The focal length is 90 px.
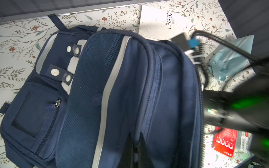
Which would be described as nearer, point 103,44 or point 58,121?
point 103,44

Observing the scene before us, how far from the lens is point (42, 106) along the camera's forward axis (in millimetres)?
245

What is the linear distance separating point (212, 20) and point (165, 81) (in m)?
0.588

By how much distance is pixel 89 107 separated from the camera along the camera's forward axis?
0.130m

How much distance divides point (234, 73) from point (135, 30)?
0.397 metres

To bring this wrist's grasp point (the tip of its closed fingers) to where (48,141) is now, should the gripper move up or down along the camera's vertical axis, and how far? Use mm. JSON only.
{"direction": "down", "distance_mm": 78}

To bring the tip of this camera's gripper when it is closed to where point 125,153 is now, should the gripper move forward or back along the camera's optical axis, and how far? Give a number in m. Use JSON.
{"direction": "back", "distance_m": 0.029}

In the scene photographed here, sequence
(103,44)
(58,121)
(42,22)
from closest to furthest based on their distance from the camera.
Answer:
(103,44), (58,121), (42,22)

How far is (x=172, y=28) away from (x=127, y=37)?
0.382 m

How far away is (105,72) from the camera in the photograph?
0.117m

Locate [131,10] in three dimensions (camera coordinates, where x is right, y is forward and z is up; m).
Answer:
(-0.011, 0.402, 0.294)

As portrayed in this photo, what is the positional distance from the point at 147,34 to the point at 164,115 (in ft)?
1.140

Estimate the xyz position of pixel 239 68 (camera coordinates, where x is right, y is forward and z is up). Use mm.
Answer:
(383, 343, 53)

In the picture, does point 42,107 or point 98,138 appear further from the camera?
point 42,107

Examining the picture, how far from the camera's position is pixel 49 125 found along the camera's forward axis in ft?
0.765

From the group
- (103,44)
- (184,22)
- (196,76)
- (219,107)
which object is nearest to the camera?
(196,76)

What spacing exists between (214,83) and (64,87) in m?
0.542

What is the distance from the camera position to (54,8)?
36.6 cm

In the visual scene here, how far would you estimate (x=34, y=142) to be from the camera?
225 millimetres

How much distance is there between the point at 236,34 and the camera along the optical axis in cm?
48.9

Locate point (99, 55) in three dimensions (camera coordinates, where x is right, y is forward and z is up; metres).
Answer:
(-0.045, 0.124, 0.035)

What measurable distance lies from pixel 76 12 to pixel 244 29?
31.54 inches

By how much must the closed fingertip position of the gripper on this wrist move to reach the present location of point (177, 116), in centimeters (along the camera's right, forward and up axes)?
(4.5, 0.4, 2.0)

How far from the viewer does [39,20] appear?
33.2 centimetres

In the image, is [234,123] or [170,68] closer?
[170,68]

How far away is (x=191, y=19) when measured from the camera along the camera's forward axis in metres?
0.447

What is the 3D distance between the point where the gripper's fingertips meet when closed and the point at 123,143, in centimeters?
1.3
